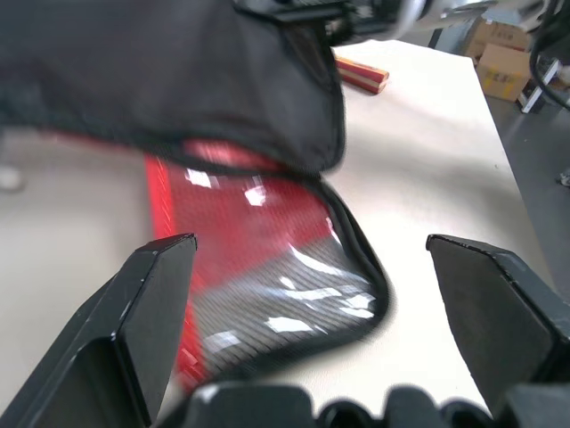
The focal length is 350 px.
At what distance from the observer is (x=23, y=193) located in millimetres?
234

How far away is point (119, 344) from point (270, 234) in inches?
6.75

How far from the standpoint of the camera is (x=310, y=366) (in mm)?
176

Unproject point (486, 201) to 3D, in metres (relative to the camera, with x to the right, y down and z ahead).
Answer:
(0.179, -0.013, 0.312)

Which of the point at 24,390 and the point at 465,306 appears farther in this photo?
the point at 465,306

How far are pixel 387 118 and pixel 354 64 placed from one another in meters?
0.098

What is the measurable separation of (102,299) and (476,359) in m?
0.081

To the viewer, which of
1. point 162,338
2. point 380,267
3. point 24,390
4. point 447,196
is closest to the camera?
point 24,390

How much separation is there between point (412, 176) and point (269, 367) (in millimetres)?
225

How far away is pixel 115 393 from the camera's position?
6.1cm

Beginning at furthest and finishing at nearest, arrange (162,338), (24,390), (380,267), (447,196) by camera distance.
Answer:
(447,196)
(380,267)
(162,338)
(24,390)

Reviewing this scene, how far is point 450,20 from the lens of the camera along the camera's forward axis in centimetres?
25.5

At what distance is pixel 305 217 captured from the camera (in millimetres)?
246

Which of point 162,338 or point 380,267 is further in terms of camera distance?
point 380,267

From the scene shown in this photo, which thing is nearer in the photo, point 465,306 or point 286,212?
point 465,306

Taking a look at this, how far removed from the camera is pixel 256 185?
0.806 ft

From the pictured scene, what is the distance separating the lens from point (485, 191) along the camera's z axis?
1.063 ft

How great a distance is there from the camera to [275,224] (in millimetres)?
234

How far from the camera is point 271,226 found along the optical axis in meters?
0.233

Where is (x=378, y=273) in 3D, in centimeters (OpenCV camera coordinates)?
(5.8, 3.6, 22.2)

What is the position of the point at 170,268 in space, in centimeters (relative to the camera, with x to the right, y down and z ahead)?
(-2.6, 1.2, 8.1)

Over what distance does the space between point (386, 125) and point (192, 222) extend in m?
0.267
